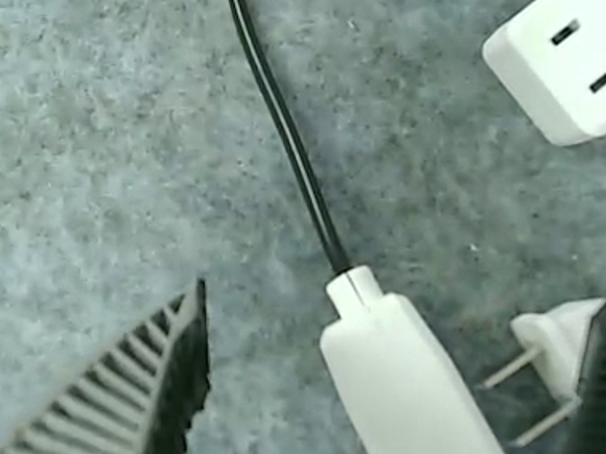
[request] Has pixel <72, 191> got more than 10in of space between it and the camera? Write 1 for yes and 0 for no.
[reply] 0
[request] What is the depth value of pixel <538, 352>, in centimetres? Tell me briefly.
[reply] Pixel <538, 352> has a depth from the camera of 14.9cm.
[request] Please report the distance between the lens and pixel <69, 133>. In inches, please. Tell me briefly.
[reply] From the lens, pixel <69, 133> is about 6.4in away.
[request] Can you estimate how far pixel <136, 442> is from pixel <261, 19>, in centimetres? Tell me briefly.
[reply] Pixel <261, 19> and pixel <136, 442> are 10.4cm apart.
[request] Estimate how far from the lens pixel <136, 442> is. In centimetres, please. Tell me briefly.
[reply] The range from the camera to pixel <136, 442> is 8.9cm.
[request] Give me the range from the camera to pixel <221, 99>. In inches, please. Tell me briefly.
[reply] From the lens, pixel <221, 99> is about 6.3in away.
